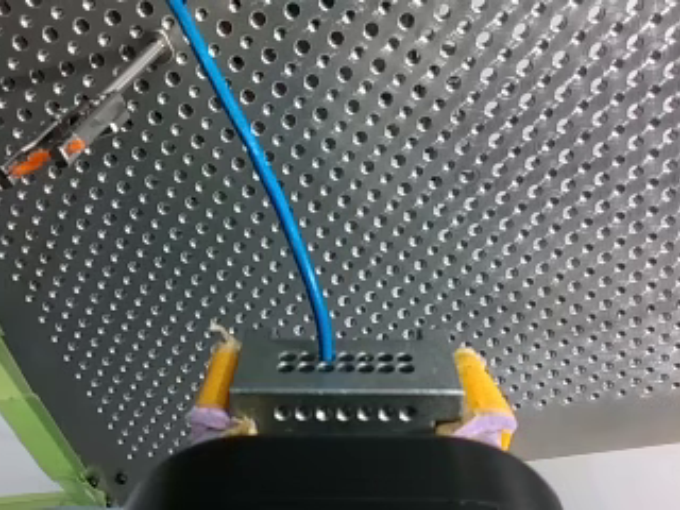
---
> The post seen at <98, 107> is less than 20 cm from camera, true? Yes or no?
no
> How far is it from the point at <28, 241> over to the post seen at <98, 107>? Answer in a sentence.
I get 22.9 cm.
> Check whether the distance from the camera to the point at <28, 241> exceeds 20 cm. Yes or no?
yes
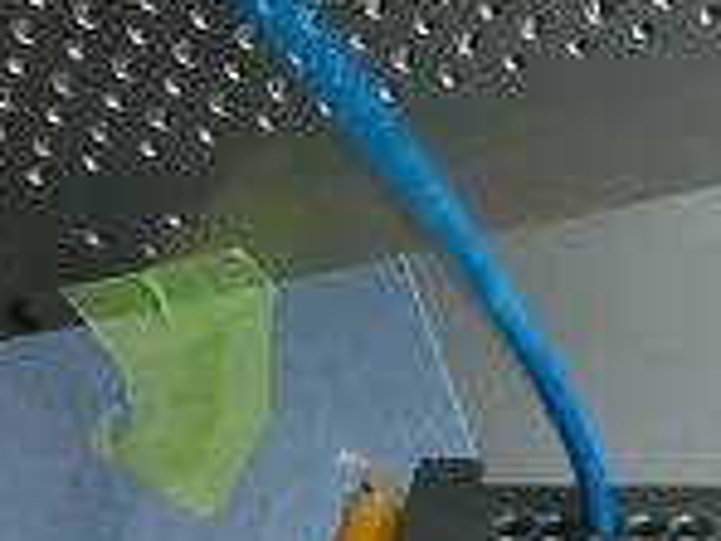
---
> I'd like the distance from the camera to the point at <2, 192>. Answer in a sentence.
That's 50.4 cm.
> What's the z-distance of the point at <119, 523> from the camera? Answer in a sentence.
The camera is 72.4 cm from the point at <119, 523>.
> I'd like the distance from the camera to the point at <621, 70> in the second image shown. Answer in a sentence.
It's roughly 43.5 cm from the lens.
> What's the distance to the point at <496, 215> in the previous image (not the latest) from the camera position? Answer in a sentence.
The point at <496, 215> in the previous image (not the latest) sits about 42.1 cm away.
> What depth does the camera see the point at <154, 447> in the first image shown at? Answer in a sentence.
I'd estimate 56.5 cm.
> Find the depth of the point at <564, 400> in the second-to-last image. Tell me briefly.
50.7 cm.
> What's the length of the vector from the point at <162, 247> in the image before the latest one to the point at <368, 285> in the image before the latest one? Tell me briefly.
About 14.8 cm, straight-line.
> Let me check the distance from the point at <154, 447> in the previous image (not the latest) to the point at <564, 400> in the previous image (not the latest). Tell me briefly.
Just about 35.2 cm.
